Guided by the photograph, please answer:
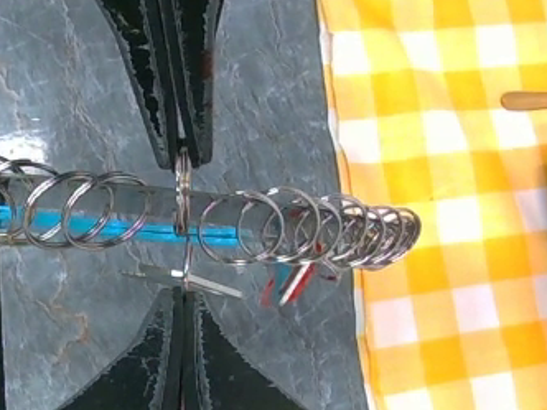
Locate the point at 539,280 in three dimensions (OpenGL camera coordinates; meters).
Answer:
(0.151, -0.044, -0.389)

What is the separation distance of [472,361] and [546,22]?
0.21 m

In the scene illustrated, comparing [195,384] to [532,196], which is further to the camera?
[532,196]

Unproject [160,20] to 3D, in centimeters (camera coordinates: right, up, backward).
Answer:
(-2.1, 3.4, -11.9)

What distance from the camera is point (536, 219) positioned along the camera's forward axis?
1.297 feet

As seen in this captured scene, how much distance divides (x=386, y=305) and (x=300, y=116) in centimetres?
11.5

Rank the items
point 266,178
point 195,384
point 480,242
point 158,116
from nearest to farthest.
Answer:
point 195,384 → point 158,116 → point 266,178 → point 480,242

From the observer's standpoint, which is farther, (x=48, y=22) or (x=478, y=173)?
(x=478, y=173)

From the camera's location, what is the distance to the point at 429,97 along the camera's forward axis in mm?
385

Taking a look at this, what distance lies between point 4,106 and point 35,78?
0.02 metres

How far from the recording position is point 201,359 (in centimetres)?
10.1

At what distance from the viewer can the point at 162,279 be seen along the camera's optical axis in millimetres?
329

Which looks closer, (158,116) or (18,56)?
(158,116)

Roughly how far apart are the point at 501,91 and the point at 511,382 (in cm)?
17.1

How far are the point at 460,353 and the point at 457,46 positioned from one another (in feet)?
0.59

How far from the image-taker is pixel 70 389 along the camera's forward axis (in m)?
0.31

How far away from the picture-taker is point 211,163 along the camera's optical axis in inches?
13.74

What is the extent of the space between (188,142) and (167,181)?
205 mm

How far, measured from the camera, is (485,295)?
14.86 inches

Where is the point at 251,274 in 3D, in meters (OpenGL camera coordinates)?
(-0.013, -0.037, -0.346)

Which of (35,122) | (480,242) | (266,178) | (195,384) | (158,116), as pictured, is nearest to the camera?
(195,384)

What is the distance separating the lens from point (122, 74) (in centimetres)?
34.4

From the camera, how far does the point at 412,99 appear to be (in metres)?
0.38
